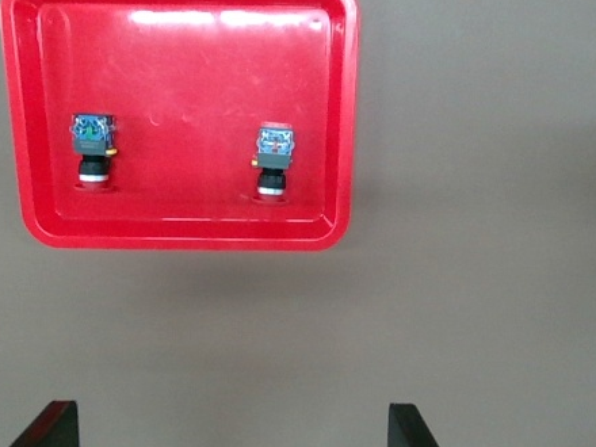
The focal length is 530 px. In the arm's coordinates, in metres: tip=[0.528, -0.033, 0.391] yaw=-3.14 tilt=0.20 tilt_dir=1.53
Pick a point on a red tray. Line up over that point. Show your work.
Red tray: pixel (197, 60)
Spot straight below the gripper: (260, 172)
Gap right in the image ~ -0.061 m
Gap up in the image ~ 0.108 m
Image right, in the arm's axes = (cos(yaw), sin(yaw)) = (cos(-3.14), sin(-3.14)) = (-1.000, -0.002)
Image up, in the arm's axes = (-sin(yaw), cos(yaw)) = (0.002, -1.000)
Move = gap right * image right + gap up * image up = -0.061 * (-1.000, -0.002) + 0.108 * (0.002, -1.000) = (0.061, -0.108) m
New position = tip + move = (0.528, -0.033) + (0.061, -0.108) = (0.589, -0.141) m
Length of the move = sqrt(0.061**2 + (-0.108)**2) = 0.124 m
Lined up to begin with (within 0.02 m)? 0.124 >= 0.02, so no
